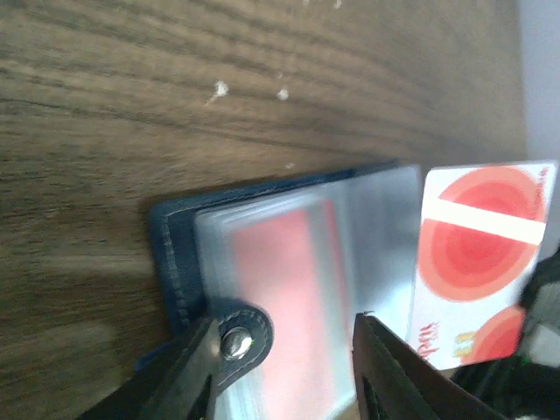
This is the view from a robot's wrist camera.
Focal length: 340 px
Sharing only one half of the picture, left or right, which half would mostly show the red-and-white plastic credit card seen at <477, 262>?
right
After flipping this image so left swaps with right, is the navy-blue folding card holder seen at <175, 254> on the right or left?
right
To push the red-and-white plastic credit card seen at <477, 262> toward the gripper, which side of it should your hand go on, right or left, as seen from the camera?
right
